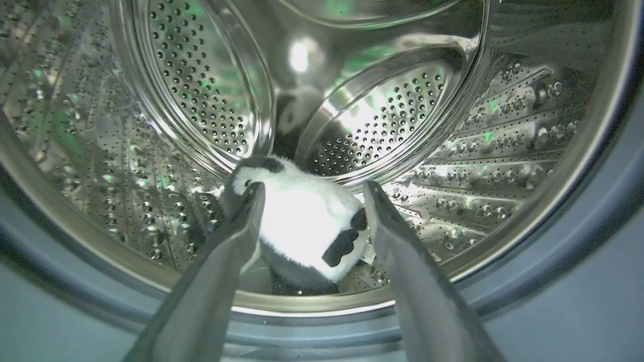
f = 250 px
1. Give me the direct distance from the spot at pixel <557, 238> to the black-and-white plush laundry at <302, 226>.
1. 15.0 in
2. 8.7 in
2
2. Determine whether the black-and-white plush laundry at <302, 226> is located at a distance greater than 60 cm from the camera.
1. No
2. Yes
1
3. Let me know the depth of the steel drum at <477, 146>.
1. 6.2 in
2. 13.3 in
2
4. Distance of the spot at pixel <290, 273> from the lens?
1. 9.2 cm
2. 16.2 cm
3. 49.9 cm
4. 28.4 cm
4
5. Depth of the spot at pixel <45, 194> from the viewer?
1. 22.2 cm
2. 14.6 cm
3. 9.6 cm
2
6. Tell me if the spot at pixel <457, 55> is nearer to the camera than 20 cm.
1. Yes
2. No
2
